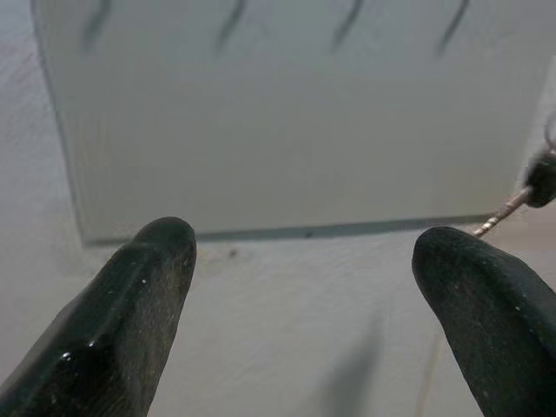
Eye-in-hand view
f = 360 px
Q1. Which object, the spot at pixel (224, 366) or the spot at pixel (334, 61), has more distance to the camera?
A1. spot at pixel (224, 366)

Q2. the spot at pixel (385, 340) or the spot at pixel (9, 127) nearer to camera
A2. spot at pixel (9, 127)

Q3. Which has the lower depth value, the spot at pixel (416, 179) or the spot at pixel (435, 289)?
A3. spot at pixel (435, 289)

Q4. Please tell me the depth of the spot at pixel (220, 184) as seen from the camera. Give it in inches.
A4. 8.6

